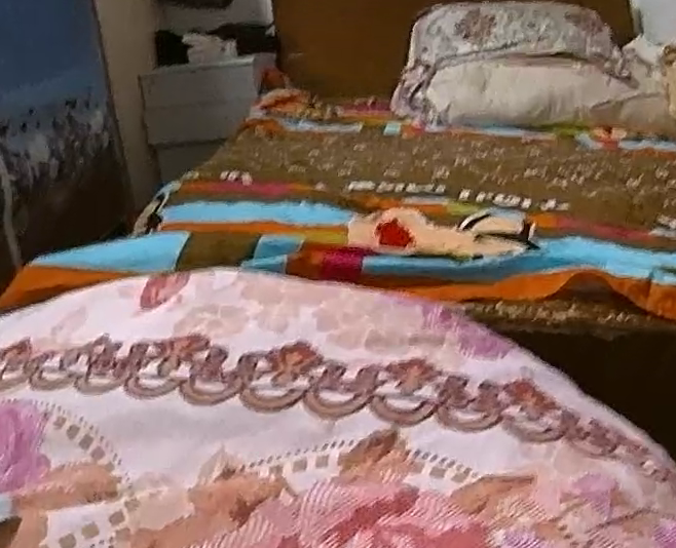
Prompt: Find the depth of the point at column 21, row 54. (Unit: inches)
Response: 49.6

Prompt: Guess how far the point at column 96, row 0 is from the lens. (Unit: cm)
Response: 176.1

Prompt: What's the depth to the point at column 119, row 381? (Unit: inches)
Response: 9.3

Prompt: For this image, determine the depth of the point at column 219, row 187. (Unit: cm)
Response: 102.1

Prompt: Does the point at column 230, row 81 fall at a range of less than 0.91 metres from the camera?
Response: no

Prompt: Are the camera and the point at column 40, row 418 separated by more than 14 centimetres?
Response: yes

